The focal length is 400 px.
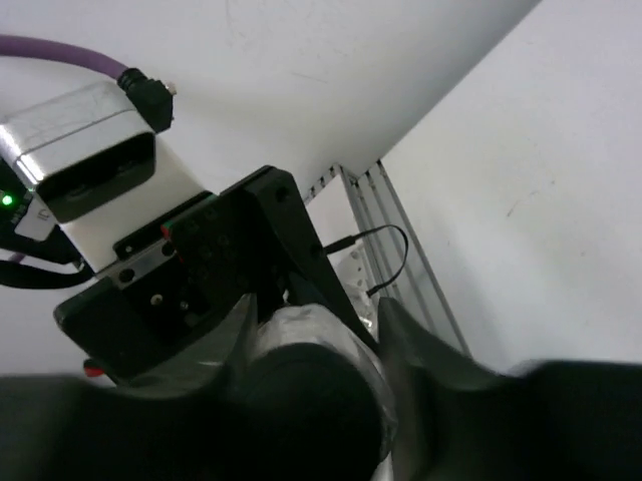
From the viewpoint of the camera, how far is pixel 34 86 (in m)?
0.57

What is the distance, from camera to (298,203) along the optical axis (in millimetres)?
186

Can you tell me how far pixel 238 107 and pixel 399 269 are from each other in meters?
0.41

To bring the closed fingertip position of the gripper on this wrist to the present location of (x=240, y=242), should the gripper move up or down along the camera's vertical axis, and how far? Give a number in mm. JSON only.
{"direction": "up", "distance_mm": 24}

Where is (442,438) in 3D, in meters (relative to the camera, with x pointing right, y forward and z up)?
(0.019, 0.064, -0.032)

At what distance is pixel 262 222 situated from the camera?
184 millimetres

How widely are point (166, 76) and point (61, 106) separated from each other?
58.2cm

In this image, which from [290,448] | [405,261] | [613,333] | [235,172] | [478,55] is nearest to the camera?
[290,448]

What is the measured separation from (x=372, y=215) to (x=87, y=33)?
51.7cm

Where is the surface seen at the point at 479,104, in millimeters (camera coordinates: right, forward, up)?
(220, 559, 198)

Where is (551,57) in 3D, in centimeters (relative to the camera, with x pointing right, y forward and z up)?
(28.6, 49.6, 23.6)

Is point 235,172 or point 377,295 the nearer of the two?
point 377,295

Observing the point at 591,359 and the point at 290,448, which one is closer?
the point at 290,448

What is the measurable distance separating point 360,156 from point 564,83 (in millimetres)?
410

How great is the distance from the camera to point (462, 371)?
77 millimetres

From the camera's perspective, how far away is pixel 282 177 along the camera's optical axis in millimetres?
182

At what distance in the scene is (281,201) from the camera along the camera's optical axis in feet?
0.60

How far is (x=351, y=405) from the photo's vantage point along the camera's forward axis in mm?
90

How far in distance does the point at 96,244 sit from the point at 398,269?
43.6 cm

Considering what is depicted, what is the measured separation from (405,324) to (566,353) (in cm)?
31.6

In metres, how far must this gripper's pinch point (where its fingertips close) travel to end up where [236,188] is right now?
0.07

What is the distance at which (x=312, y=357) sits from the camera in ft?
0.31

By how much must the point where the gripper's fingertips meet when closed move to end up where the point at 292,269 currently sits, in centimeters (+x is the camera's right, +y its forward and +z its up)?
(-1.4, 4.0, 1.1)

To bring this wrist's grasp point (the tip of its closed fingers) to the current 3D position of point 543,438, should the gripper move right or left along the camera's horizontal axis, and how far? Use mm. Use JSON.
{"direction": "right", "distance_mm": 25}

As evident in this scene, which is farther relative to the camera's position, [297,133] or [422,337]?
[297,133]

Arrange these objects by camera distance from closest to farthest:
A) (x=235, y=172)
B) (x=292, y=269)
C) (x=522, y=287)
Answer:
(x=292, y=269) → (x=522, y=287) → (x=235, y=172)

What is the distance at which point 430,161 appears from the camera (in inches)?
23.16
